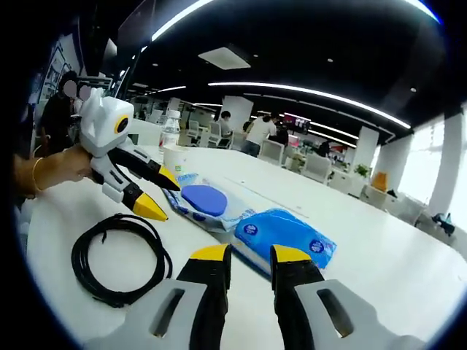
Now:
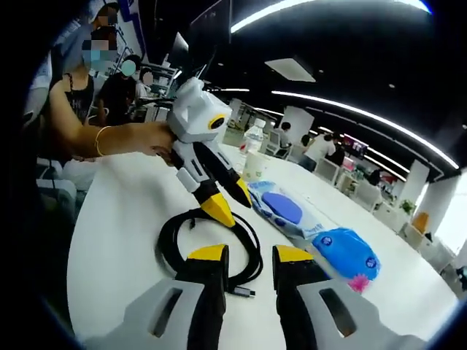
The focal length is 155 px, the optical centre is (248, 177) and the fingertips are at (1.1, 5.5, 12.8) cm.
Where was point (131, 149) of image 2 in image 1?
[61, 179]
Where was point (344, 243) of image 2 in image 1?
[274, 229]
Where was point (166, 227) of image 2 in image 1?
[76, 247]
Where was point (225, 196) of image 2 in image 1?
[151, 194]
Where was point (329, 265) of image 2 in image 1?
[259, 256]
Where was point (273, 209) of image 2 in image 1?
[193, 203]
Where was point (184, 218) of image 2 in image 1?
[94, 233]
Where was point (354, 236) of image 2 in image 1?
[286, 217]
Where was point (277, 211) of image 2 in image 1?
[196, 205]
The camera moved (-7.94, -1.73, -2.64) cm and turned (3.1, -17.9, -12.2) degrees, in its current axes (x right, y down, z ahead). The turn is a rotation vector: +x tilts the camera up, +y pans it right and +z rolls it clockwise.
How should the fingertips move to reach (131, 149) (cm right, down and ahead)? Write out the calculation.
Same point in image 1: (61, 179)
Lens distortion: too large to triangulate
Depth ≈ 19.7 cm
Right of the camera ≈ -19.1 cm
Down from the camera ≈ -4.6 cm
Offset = (right, down, depth) - fingertips = (-19.1, -4.6, 19.7) - (1.1, 5.5, 12.8) = (-20.2, -10.1, 6.9) cm
Is that point where the fingertips would close? no
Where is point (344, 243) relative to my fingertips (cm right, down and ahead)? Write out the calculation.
Same point in image 1: (274, 229)
Lens distortion: too large to triangulate
Depth ≈ 19.6 cm
Right of the camera ≈ 15.2 cm
Down from the camera ≈ 10.6 cm
Offset = (right, down, depth) - fingertips = (15.2, 10.6, 19.6) - (1.1, 5.5, 12.8) = (14.1, 5.1, 6.8) cm
Is that point where the fingertips would close? no
